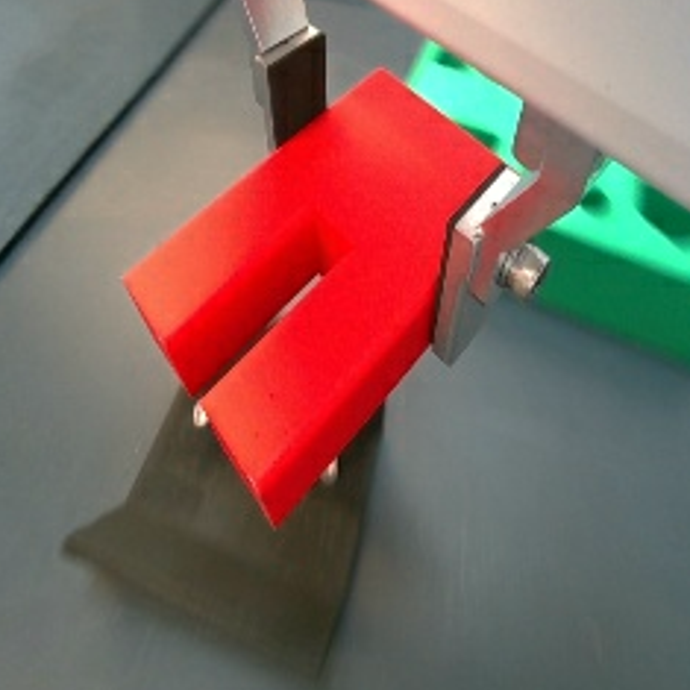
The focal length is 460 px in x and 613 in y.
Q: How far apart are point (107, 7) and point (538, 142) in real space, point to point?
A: Approximately 17.8 inches.
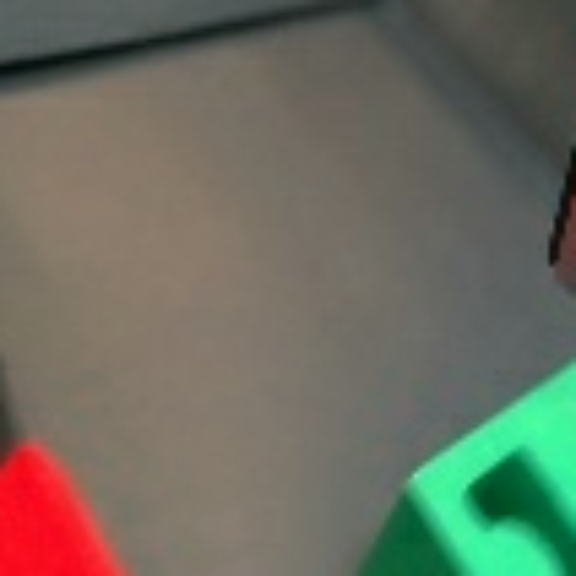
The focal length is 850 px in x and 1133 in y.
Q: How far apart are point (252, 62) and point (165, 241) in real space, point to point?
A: Approximately 5.6 inches.
